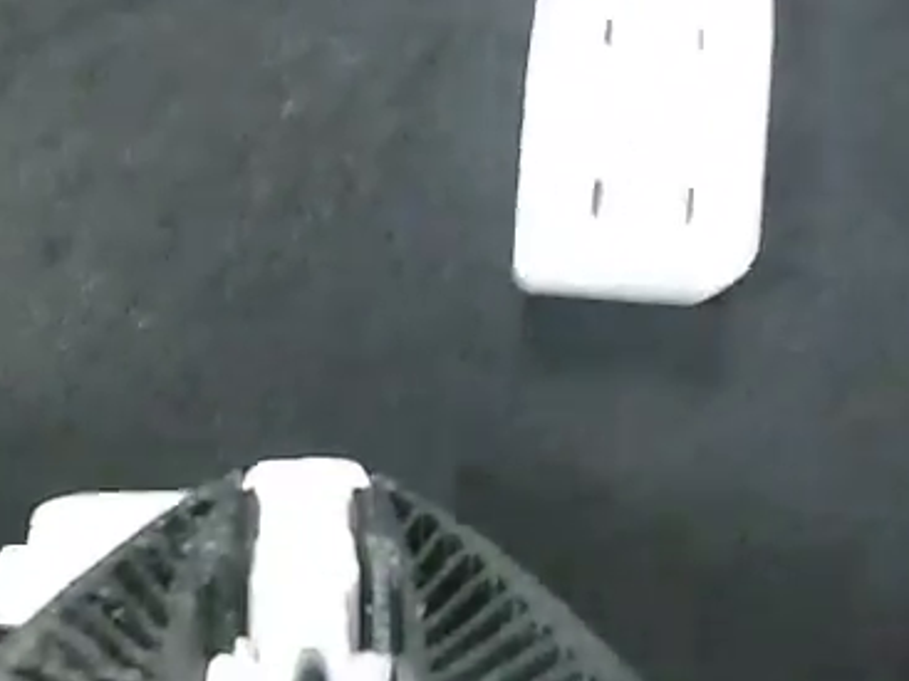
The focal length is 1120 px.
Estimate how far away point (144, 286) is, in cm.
16.9
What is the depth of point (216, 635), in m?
0.11
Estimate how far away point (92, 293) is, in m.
0.17
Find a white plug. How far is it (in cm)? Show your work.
Position in the image: (650, 70)
Edges: (528, 73), (767, 88)
Span in the image = sqrt((767 - 528)^2 + (88 - 73)^2) = 239 px
True span ≈ 3.1 cm
Distance from the camera = focal length * true span / span in the image = 1120 * 3.1 / 239 = 14.5 cm
